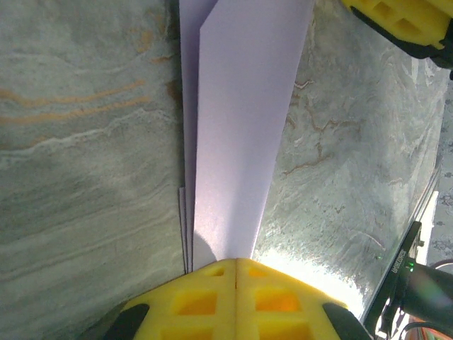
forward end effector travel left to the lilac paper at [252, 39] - 2 centimetres
